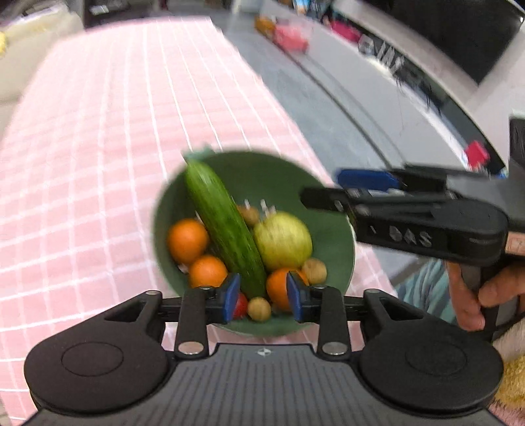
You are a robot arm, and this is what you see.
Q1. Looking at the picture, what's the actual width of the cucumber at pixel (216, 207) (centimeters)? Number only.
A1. 3.5

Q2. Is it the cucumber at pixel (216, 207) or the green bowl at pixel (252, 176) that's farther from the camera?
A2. green bowl

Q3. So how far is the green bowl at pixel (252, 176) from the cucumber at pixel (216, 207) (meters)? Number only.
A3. 0.085

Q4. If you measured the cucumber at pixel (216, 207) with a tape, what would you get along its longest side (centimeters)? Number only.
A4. 15.1

